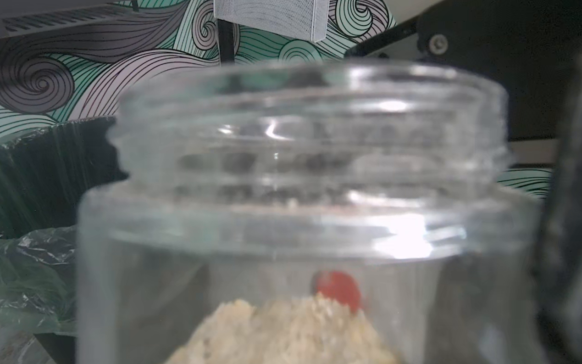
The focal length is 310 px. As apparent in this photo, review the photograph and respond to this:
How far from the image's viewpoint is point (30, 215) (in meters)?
0.354

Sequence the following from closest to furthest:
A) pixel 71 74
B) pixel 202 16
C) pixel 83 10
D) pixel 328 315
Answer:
pixel 328 315 → pixel 83 10 → pixel 71 74 → pixel 202 16

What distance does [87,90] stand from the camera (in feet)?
1.979

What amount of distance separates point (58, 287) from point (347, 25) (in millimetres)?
653

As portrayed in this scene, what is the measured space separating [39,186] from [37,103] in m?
0.286

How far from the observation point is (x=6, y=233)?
335 millimetres

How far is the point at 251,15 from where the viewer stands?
0.687 meters

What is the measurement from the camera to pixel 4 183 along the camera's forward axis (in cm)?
32.5

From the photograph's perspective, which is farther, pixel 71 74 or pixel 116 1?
pixel 71 74

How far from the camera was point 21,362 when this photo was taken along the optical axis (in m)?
0.417

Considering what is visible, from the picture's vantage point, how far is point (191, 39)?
761 millimetres

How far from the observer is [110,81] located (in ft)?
2.080

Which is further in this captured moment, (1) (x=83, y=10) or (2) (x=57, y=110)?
(2) (x=57, y=110)

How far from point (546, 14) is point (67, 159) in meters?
0.429

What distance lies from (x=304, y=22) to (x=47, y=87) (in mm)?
496

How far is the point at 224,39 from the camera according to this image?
818 mm

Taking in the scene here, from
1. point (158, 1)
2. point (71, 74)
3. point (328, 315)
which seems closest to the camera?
point (328, 315)

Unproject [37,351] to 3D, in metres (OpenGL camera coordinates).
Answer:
(-0.328, -0.203, -0.428)

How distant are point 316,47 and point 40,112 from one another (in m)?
0.566

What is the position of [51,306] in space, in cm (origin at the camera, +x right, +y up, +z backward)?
(-19.1, -9.2, -26.1)

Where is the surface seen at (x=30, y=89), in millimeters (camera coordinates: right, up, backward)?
(-443, 150, -529)

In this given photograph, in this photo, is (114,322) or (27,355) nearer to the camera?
(114,322)

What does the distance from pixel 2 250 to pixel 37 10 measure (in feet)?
0.975
